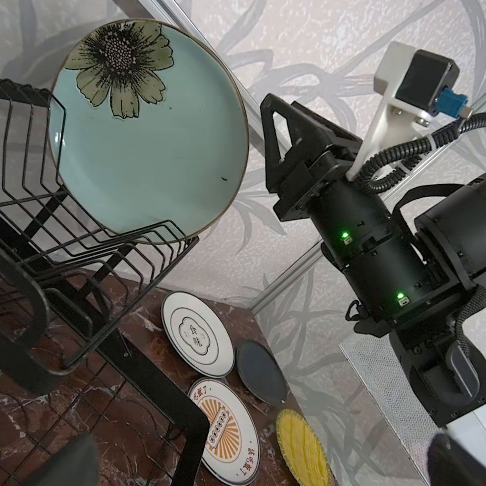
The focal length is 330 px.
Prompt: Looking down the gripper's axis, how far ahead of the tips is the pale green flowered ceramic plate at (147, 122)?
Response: about 30.3 centimeters

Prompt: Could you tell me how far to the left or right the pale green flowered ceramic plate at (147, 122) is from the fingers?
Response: left: 12.0 centimeters

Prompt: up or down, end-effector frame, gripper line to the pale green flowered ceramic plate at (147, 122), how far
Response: up: 5.6 centimeters

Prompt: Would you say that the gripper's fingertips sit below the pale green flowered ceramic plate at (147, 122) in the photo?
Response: yes

